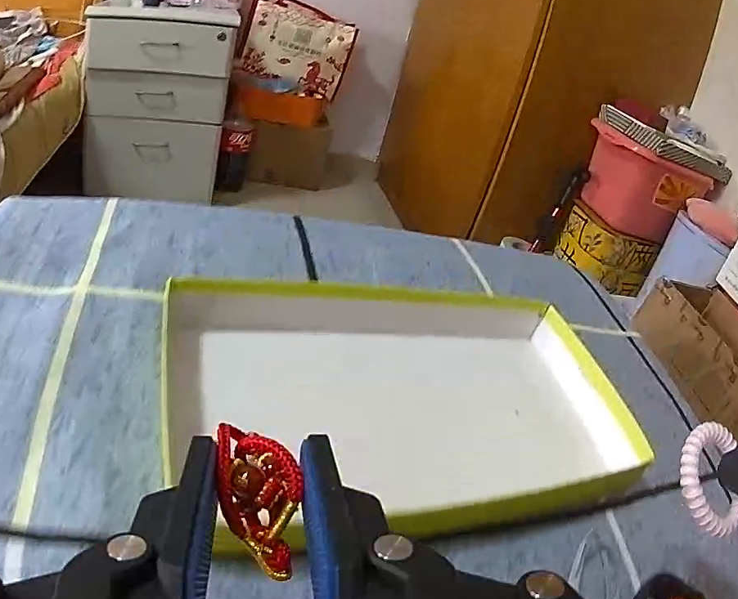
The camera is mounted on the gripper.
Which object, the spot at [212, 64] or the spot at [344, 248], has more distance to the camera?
Looks like the spot at [212, 64].
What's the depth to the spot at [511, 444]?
Its depth is about 28.2 centimetres.
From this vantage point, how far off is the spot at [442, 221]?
Maybe 135.8 centimetres.
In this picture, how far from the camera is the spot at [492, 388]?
The spot at [492, 388] sits about 31.8 centimetres away.
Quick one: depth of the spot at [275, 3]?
138.1 centimetres.
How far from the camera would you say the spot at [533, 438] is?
Looks like 29.2 centimetres.
